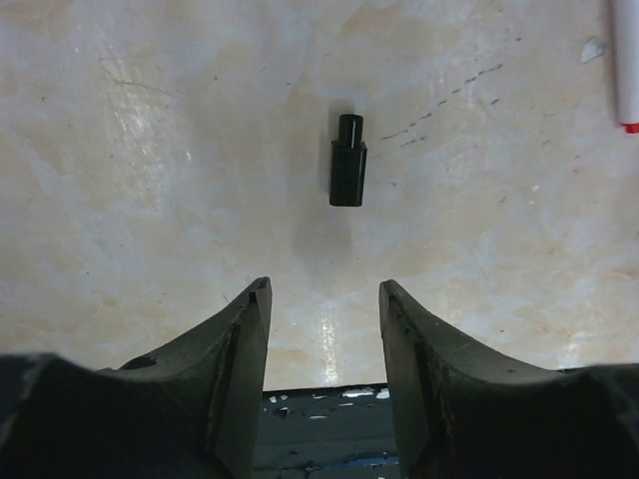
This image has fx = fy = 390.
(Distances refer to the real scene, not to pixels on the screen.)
The distance from point column 482, row 153 to point column 130, row 312 is 17 centimeters.
Point column 262, row 174 and point column 220, row 347 are 9 centimeters apart.
The estimated depth of point column 130, row 312 from the camera is 19 centimeters.
The estimated depth of point column 482, row 153 from the camera is 15 centimeters.
The camera sees point column 335, row 210 at a depth of 16 centimeters.
Point column 262, row 174 sits 16 centimeters from the camera.
distance from point column 201, row 433 to point column 335, row 210 is roughly 11 centimeters
When point column 201, row 433 and point column 233, row 181 are compared by camera distance, the farther is point column 233, row 181.
